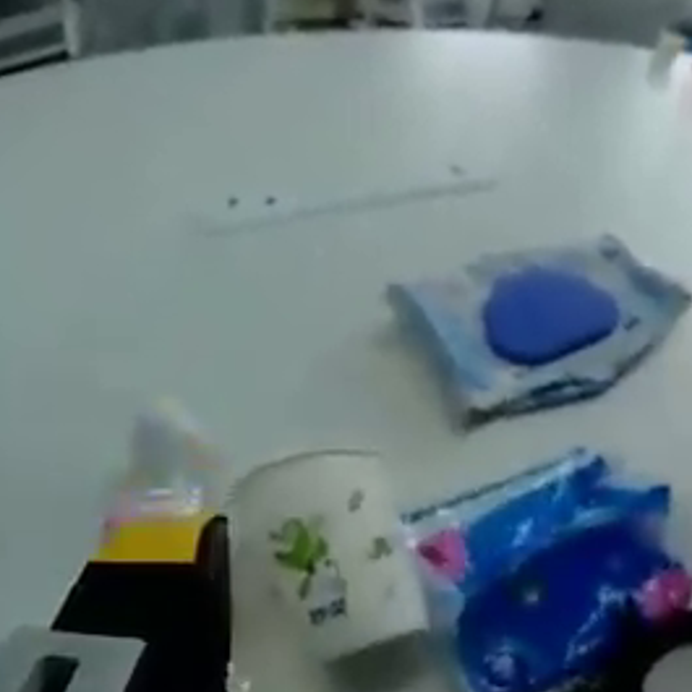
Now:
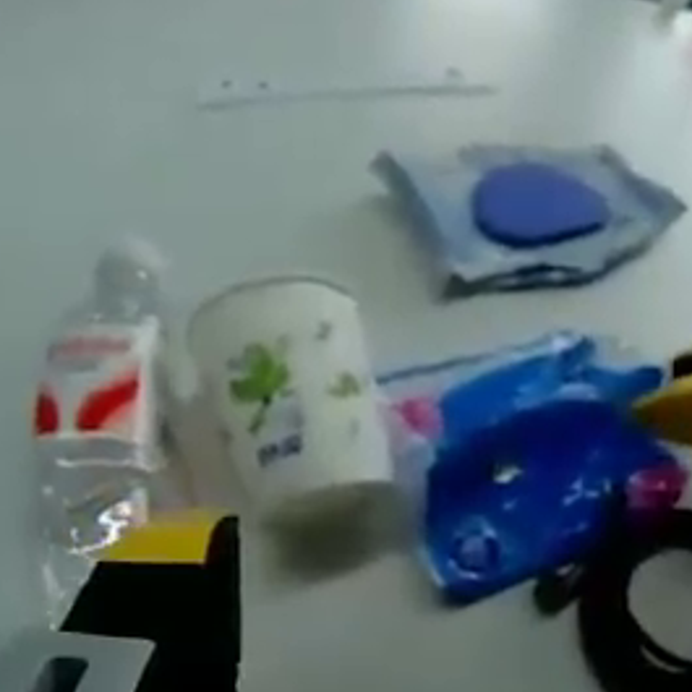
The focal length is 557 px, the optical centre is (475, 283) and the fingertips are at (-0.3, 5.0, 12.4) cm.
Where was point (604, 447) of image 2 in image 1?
[619, 563]
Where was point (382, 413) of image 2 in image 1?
[414, 561]
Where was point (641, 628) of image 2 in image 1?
out of view
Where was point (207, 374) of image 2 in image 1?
[252, 542]
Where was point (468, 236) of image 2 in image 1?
[482, 360]
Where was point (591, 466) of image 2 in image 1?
[608, 582]
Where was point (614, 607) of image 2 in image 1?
out of view
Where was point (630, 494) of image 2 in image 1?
[645, 603]
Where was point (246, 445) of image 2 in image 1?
[296, 605]
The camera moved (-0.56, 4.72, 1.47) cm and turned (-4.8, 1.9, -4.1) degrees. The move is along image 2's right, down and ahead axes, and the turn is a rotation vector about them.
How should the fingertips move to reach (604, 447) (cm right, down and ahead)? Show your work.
Same point in image 1: (619, 563)
Lens distortion: too large to triangulate
Depth by eye ≈ 24.4 cm
Right of the camera ≈ 6.0 cm
Down from the camera ≈ 7.6 cm
Offset = (right, down, depth) − fingertips = (6.0, 7.6, 24.4) − (-0.3, 5.0, 12.4) = (6.3, 2.6, 12.0) cm
Would closing now pinch that exact spot? no
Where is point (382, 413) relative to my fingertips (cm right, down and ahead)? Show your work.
Same point in image 1: (414, 561)
Lens distortion: too large to triangulate
Depth by eye ≈ 19.6 cm
Right of the camera ≈ -3.4 cm
Down from the camera ≈ 4.7 cm
Offset = (right, down, depth) − fingertips = (-3.4, 4.7, 19.6) − (-0.3, 5.0, 12.4) = (-3.1, -0.3, 7.2) cm
Would closing now pinch that exact spot? no
